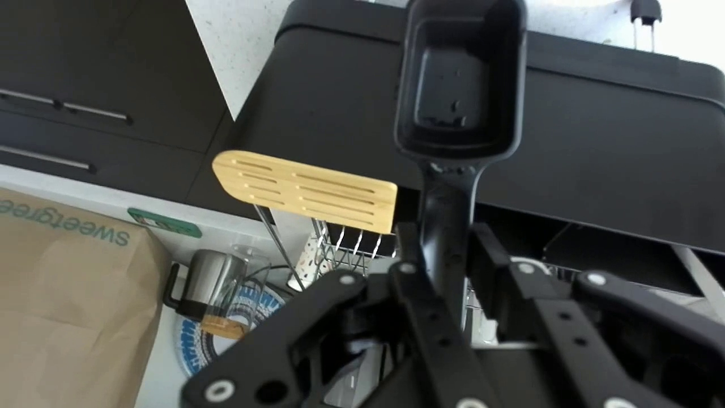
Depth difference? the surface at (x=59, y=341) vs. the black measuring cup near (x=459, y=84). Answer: 74.2 cm
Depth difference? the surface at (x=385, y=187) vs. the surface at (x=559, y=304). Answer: 11.7 cm
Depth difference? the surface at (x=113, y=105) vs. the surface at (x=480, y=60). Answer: 94.8 cm
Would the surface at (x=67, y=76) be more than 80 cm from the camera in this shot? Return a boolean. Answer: true
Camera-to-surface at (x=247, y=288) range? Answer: 111.7 cm
